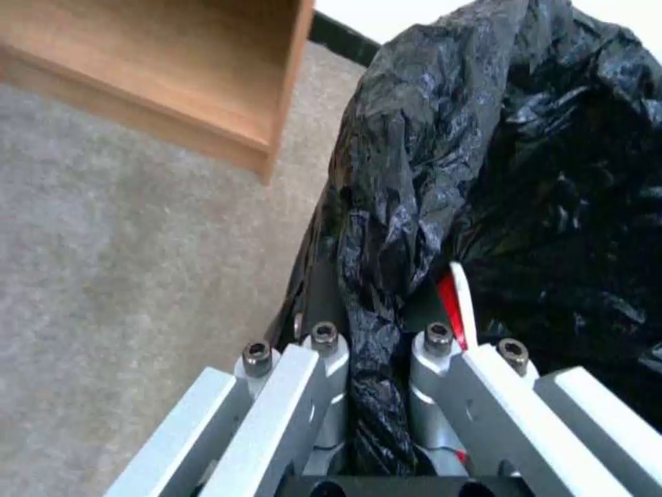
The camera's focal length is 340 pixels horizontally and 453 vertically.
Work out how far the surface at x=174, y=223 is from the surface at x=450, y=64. Roughly 41.9 cm.
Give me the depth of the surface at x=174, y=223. Roughly 45.9 cm.
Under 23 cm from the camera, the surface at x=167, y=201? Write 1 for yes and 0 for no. 0
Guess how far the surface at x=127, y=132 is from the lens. Roughly 48.2 cm.
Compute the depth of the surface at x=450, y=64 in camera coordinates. Roughly 13.2 cm.
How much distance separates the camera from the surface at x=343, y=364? Roughly 9.3 cm.
